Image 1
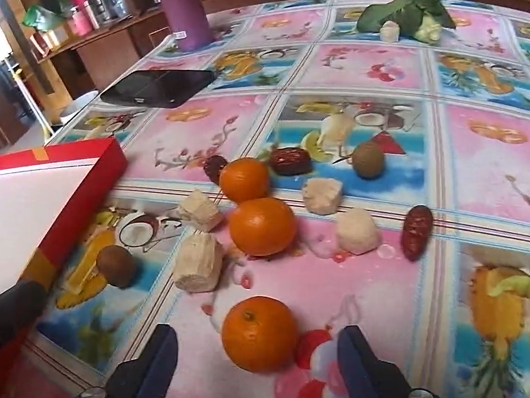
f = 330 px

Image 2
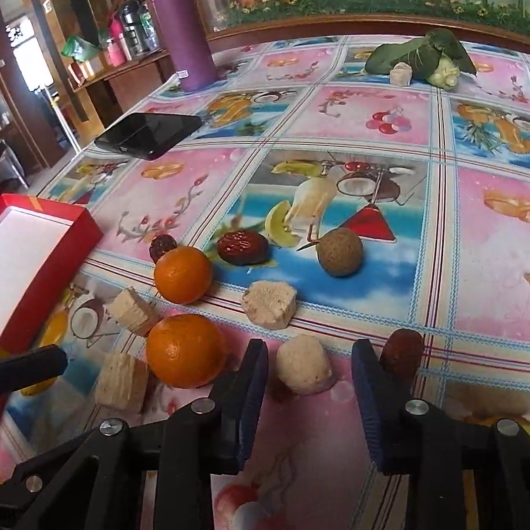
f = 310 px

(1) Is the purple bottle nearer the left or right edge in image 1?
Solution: left
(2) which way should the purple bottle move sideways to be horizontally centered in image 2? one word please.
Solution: right
